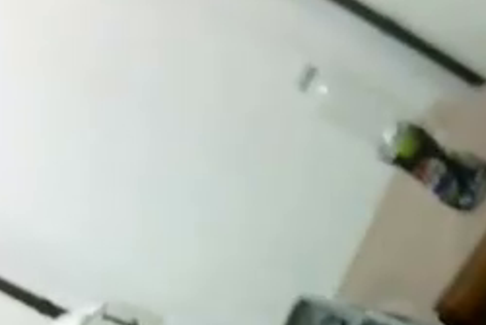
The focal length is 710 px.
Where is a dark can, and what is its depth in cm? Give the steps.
Pixel: (455, 178)
Edges: (383, 138), (485, 193)
Size in the image = √((485 − 383)² + (193 − 138)²) = 116 px
Physical size ≈ 13.6 cm
Distance from the camera = focal length × physical size / size in the image = 710 × 13.6 / 116 = 83.2 cm
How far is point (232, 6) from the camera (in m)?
1.719
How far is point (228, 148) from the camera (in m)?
1.692
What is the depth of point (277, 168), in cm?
172.7
